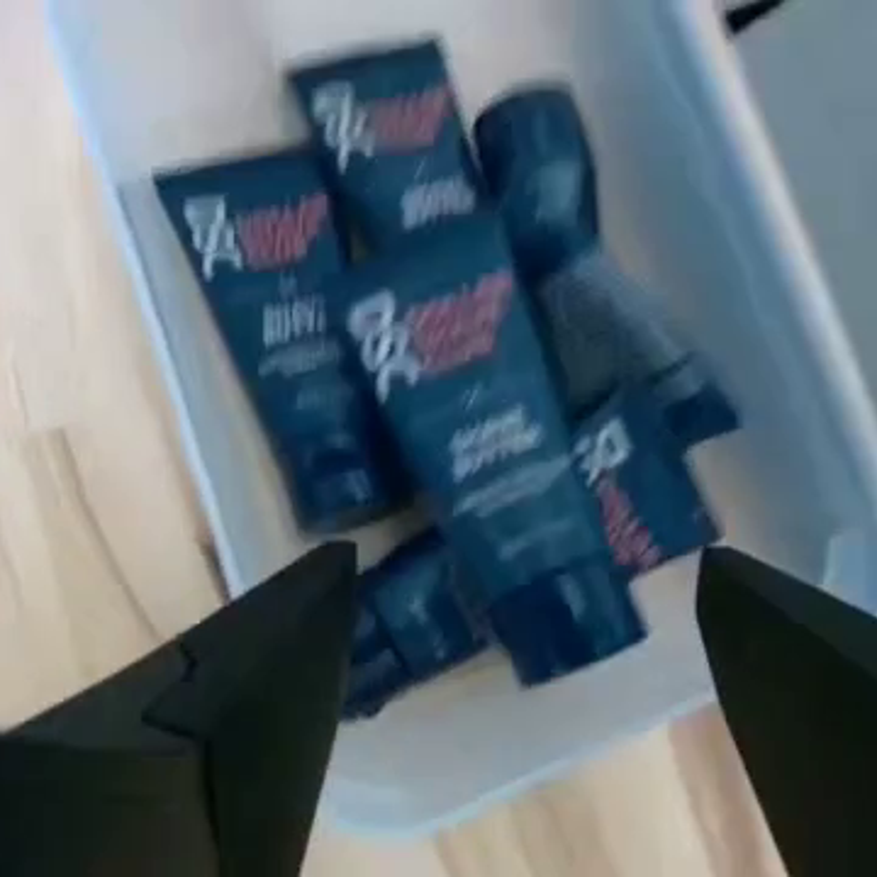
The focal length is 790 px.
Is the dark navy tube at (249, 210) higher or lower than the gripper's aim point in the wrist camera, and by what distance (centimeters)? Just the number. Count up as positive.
+4.1
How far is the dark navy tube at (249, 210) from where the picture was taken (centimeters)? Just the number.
19.3
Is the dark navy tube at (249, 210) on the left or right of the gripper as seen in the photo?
left
